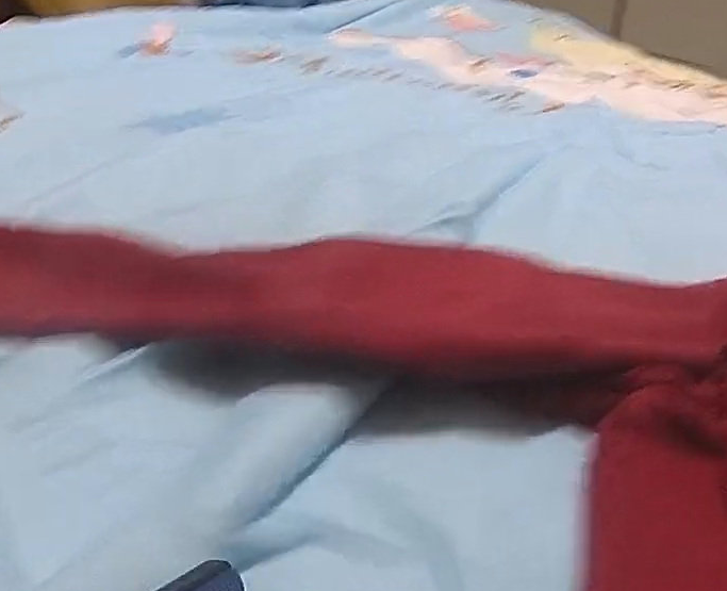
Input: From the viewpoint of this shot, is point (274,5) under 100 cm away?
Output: no
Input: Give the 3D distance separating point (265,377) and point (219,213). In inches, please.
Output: 7.6
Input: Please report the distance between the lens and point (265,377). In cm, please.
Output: 27.9
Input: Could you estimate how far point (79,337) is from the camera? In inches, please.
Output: 11.4
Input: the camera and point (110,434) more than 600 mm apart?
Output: no
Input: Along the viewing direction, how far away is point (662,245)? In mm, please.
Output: 483
